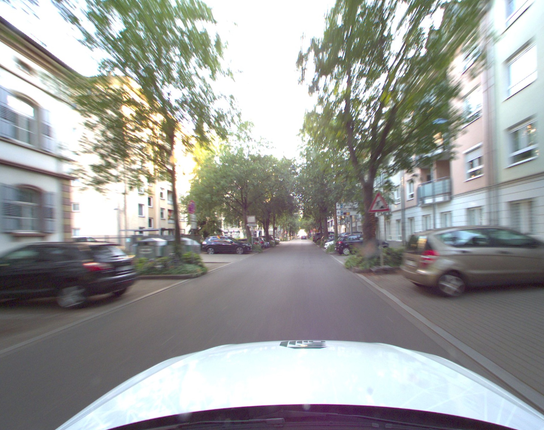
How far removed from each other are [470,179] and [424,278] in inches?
424

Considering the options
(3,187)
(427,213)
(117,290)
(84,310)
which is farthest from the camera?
(427,213)

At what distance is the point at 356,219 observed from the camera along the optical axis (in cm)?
3966

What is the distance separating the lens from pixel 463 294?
590 cm

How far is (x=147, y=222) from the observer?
121ft

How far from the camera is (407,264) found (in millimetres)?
6916

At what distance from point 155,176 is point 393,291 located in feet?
38.8

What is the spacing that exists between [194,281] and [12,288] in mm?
4705

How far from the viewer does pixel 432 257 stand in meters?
6.02

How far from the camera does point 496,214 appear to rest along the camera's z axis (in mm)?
11477

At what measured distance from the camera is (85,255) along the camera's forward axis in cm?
724

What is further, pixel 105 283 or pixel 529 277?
pixel 105 283

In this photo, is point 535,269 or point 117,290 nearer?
point 535,269

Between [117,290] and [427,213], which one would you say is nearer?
[117,290]

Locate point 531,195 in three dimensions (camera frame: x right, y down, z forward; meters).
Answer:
(9.91, -0.73, 9.77)

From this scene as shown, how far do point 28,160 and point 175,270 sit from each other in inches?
297

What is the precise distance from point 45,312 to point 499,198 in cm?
1623

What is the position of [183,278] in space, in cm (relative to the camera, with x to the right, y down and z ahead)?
(-345, 251, 1138)

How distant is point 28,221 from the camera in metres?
12.8

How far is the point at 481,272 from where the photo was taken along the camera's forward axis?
577cm

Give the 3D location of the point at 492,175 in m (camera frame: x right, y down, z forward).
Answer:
(10.13, -1.76, 11.96)

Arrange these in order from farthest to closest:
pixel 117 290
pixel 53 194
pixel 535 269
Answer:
pixel 53 194 > pixel 117 290 > pixel 535 269

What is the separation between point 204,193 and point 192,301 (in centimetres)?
2026
